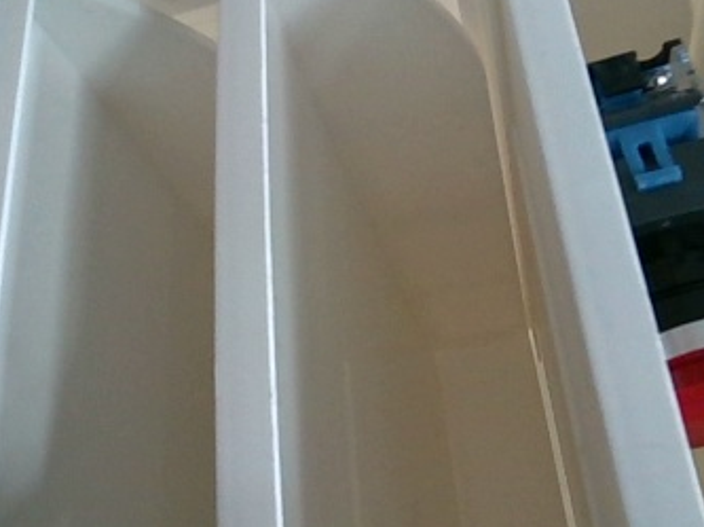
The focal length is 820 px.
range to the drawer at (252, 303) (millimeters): 161
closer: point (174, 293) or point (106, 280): point (106, 280)
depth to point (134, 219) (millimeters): 248
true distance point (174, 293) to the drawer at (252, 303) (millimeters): 110
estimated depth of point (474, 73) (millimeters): 250
